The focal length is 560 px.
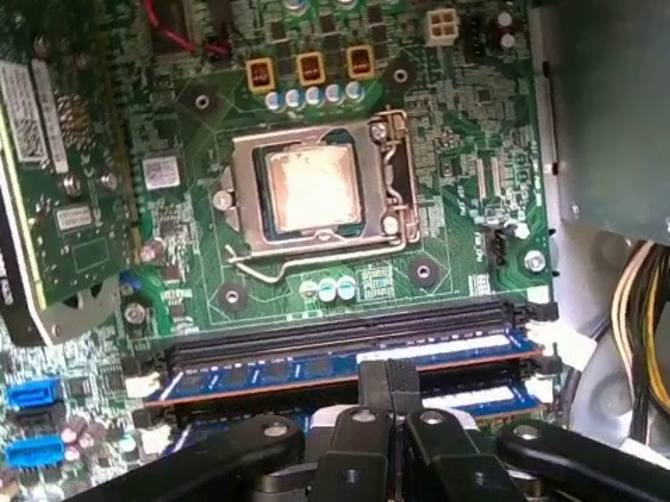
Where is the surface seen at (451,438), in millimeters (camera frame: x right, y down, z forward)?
(24, 38, 113)

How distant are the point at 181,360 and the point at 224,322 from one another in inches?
0.85

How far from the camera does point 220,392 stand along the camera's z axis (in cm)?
19.4

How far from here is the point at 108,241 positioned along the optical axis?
0.184 metres

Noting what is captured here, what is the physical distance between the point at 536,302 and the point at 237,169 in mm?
122

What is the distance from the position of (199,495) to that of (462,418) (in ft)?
0.203

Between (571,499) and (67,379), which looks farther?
(67,379)

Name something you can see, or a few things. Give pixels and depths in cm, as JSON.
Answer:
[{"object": "silver processor", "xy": [308, 188], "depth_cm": 20.6}]

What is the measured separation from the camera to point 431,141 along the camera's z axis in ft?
0.683

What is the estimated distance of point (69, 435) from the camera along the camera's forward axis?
224mm

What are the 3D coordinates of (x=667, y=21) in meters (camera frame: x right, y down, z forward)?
(0.084, -0.058, 0.135)

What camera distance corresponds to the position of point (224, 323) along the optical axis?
22.0 centimetres

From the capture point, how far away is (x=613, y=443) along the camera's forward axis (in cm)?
23.7

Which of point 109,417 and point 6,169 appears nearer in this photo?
point 6,169

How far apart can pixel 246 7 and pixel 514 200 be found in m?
0.124

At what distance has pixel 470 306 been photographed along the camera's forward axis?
0.213 metres

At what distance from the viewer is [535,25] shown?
0.668ft

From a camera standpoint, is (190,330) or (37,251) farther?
(190,330)
